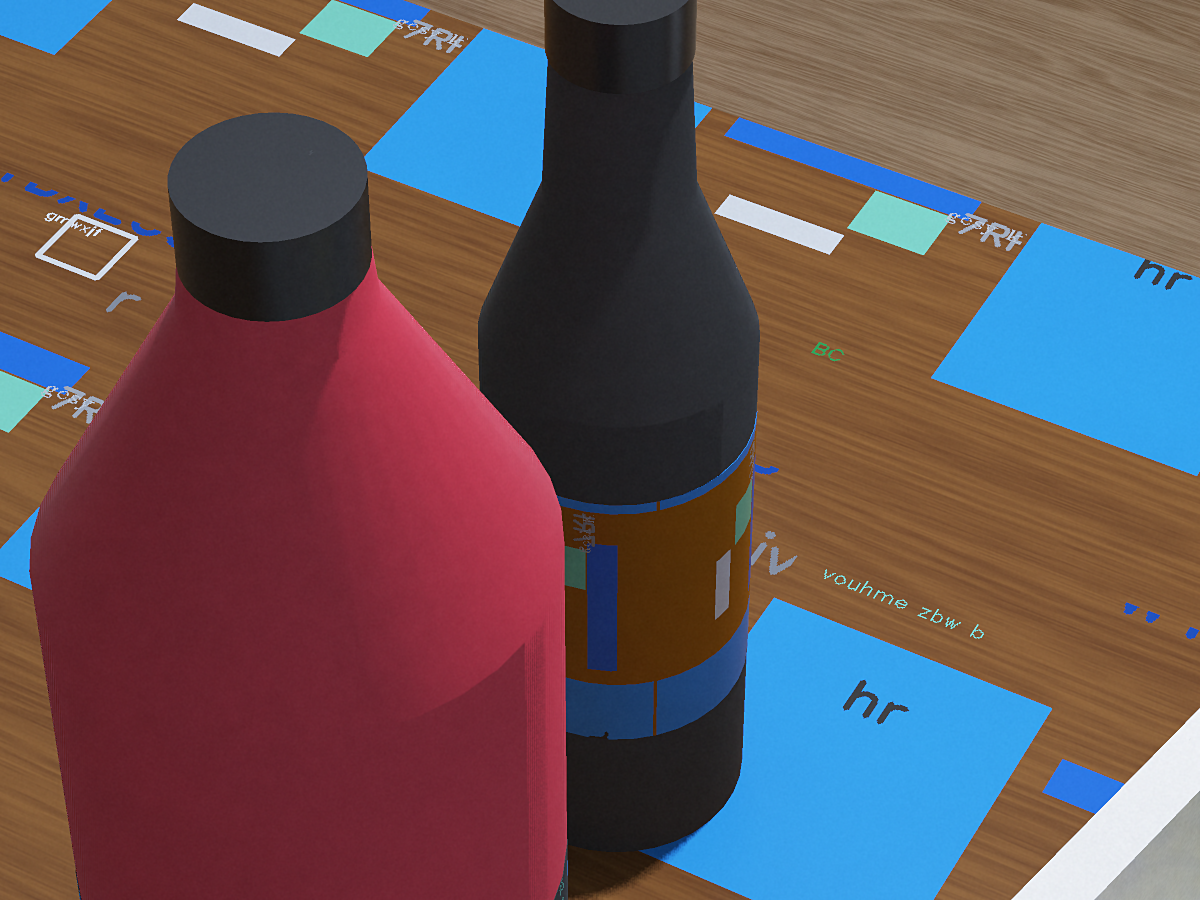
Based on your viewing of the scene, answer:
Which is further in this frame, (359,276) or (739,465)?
(739,465)

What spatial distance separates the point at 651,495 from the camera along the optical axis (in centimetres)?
78.1

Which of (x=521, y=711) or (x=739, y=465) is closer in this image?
(x=521, y=711)

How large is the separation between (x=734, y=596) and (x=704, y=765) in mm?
50

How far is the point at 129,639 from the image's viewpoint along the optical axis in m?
0.583

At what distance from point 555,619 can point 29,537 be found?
353 mm

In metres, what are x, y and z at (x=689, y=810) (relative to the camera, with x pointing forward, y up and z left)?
(0.860, -0.084, -0.021)

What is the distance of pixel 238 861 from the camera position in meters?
0.602

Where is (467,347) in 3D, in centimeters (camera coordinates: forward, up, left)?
(98.5, 2.7, 3.5)

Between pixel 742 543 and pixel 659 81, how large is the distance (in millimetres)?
132

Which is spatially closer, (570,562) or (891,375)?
(570,562)

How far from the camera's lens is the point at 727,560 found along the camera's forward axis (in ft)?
2.661

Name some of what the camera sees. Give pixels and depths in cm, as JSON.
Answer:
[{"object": "bottle", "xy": [635, 421], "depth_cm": 76.5}]

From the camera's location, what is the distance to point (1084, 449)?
95.8cm

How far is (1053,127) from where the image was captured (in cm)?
224.8

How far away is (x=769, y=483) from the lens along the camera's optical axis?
0.949m

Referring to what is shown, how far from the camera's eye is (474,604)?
0.587m
